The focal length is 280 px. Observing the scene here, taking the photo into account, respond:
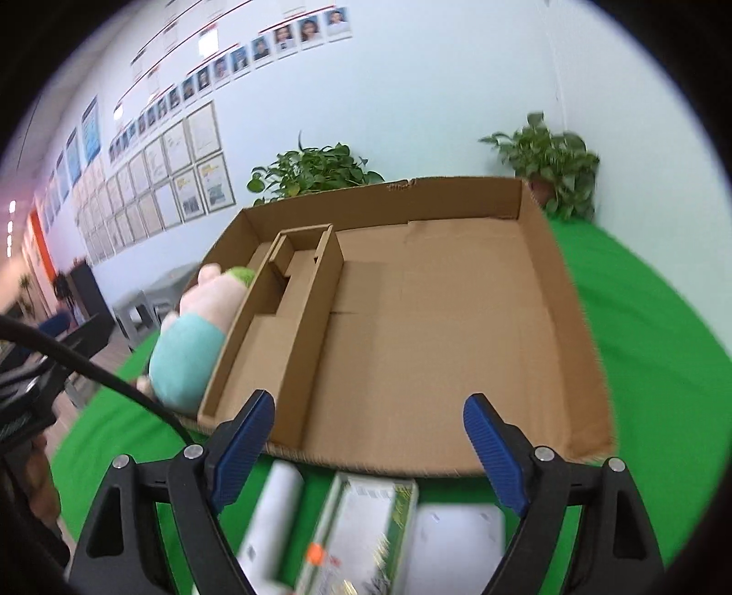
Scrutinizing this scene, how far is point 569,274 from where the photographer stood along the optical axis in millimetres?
207

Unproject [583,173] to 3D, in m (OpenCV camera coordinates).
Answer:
(0.740, -0.488, 0.657)

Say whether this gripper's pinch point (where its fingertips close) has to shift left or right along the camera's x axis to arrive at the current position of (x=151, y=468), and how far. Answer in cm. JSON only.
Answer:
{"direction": "left", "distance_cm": 6.8}

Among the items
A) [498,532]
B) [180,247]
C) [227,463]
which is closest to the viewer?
[227,463]

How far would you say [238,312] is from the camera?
27.6 centimetres

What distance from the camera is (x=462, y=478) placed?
187 millimetres

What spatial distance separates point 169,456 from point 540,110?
4.889 feet

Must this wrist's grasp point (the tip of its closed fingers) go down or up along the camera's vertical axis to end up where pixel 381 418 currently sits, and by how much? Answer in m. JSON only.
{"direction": "down", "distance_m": 0.055}

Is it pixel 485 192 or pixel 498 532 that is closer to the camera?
pixel 498 532

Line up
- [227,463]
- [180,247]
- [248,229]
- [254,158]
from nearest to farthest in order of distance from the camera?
[227,463], [248,229], [254,158], [180,247]

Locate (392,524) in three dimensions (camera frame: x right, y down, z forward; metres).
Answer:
(0.015, 0.135, 0.144)

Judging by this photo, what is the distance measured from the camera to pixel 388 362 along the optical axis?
10.75 inches

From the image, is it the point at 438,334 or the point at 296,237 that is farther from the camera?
the point at 296,237

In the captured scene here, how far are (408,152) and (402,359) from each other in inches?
42.29

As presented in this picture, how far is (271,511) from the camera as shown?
16.3 centimetres

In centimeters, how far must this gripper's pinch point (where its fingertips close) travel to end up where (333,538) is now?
11.3

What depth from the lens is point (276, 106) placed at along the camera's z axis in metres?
1.011

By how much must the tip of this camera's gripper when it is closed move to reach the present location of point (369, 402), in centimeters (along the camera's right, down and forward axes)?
(0.0, 4.4, 12.2)

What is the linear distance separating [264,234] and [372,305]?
267 millimetres

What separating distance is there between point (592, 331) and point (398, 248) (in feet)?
0.972

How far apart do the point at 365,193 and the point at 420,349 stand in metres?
0.244

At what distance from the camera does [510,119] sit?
835 millimetres

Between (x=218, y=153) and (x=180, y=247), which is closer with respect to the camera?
(x=218, y=153)

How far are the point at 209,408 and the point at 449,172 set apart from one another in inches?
46.88

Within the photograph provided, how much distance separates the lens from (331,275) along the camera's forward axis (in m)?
0.332

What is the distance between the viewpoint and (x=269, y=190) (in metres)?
1.068

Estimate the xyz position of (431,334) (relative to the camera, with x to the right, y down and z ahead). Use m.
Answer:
(0.064, 0.019, 0.280)
